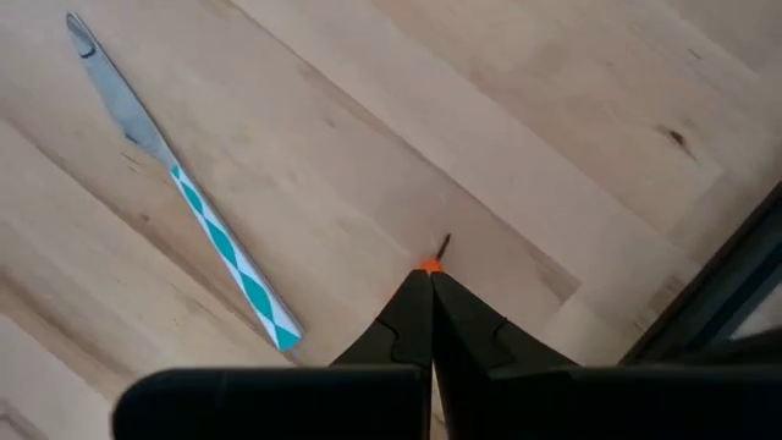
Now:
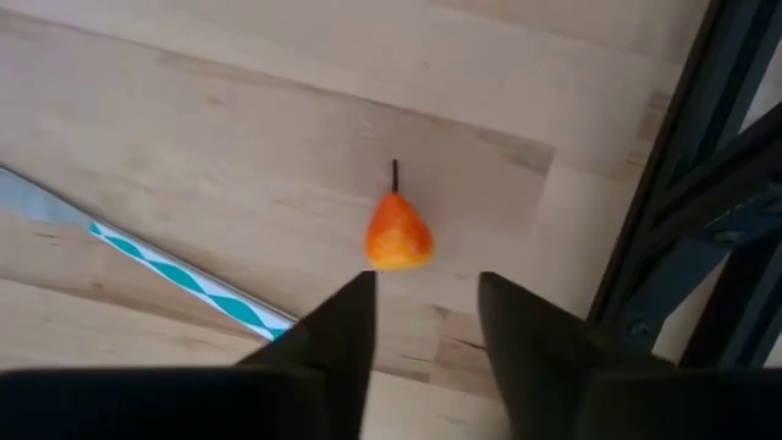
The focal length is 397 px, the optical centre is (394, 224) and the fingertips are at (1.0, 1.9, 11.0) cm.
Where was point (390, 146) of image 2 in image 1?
[451, 222]
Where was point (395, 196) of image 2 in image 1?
[436, 262]
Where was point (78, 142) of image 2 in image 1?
[203, 100]
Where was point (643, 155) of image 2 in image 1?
[647, 323]
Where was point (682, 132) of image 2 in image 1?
[685, 318]
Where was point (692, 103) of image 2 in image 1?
[700, 298]
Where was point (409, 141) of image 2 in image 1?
[469, 226]
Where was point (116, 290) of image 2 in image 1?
[158, 229]
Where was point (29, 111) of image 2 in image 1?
[179, 60]
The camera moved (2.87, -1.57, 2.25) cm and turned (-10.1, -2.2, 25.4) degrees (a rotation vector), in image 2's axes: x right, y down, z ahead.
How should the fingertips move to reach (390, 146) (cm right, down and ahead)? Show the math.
Same point in image 1: (451, 222)
Lens distortion: small
Corrected for the turn = (451, 222) rotated by (10.1, 2.2, -25.4) degrees = (445, 125)
Disparity in x = 445 − 390 = 55 px
Pixels from centre = 445 − 394 = 51 px
Depth = (focal length × move right − pixels from centre × move ahead) / disparity = (397 × 2.87 − 51 × 2.25) / 55 = (1139.39 − 114.75) / 55 = 1024.64 / 55 = 18.6 cm
Right of the camera = (x − centre x) × depth / focal length = (390 − 394) × 18.6 / 397 = -0.2 cm
Down from the camera = (y − centre y) × depth / focal length = (146 − 224) × 18.6 / 397 = -3.7 cm
Offset = (right, down, depth) − fingertips = (-0.2, -3.7, 18.6) − (1.0, 1.9, 11.0) = (-1.2, -5.6, 7.6) cm
If I closed now, would that point be between the fingertips? no
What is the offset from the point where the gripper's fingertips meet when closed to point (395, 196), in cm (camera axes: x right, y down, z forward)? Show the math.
Same point in image 1: (436, 262)
Lens distortion: small
Corrected for the turn = (436, 262) rotated by (10.1, 2.2, -25.4) degrees = (448, 169)
Disparity in x = 448 − 395 = 53 px
Pixels from centre = 448 − 394 = 54 px
Depth = (focal length × move right − pixels from centre × move ahead) / disparity = (397 × 2.87 − 54 × 2.25) / 53 = (1139.39 − 121.5) / 53 = 1017.89 / 53 = 19.2 cm
Right of the camera = (x − centre x) × depth / focal length = (395 − 394) × 19.2 / 397 = 0.0 cm
Down from the camera = (y − centre y) × depth / focal length = (196 − 224) × 19.2 / 397 = -1.4 cm
Offset = (right, down, depth) − fingertips = (0.0, -1.4, 19.2) − (1.0, 1.9, 11.0) = (-1.0, -3.3, 8.2) cm
If I closed now, would that point be between the fingertips? no
